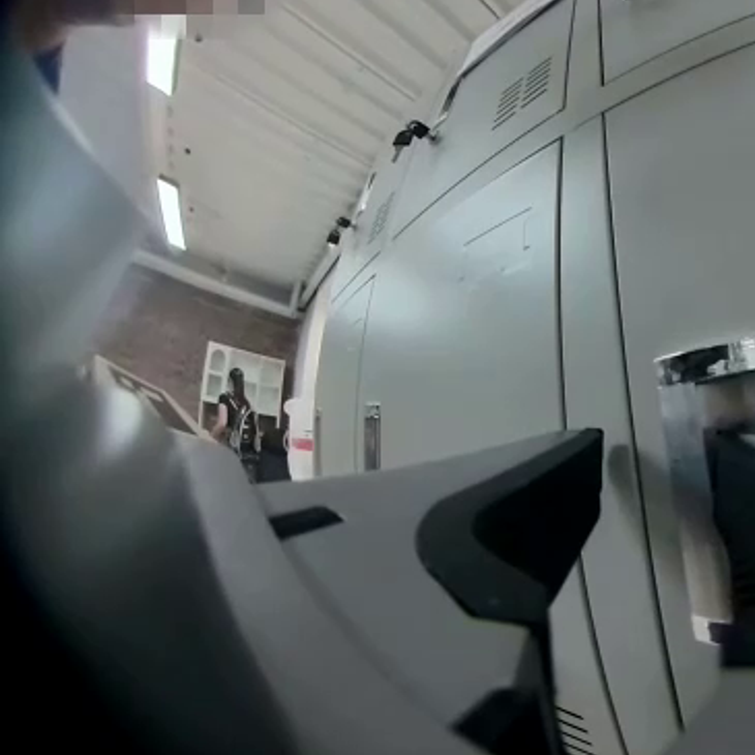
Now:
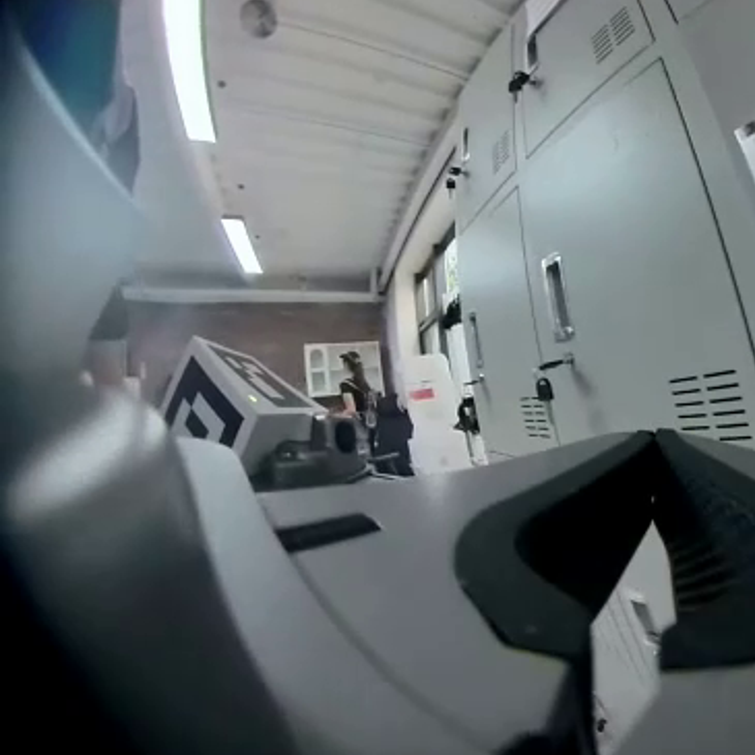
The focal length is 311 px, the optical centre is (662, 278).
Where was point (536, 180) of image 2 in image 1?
[392, 274]
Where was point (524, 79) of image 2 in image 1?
[419, 133]
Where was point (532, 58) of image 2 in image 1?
[446, 107]
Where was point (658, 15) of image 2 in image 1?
[583, 73]
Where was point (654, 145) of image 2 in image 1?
[509, 293]
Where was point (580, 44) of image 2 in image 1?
[490, 99]
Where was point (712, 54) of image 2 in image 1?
[637, 145]
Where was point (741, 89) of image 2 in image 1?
[672, 228]
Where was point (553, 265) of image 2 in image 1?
[377, 416]
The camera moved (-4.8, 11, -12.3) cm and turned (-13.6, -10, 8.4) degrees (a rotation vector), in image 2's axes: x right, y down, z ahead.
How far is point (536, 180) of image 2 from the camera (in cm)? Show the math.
Same point in image 1: (392, 274)
Lens distortion: too large to triangulate
Depth ≈ 41.9 cm
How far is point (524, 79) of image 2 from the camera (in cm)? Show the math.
Same point in image 1: (419, 133)
Lens distortion: too large to triangulate
Depth ≈ 43.1 cm
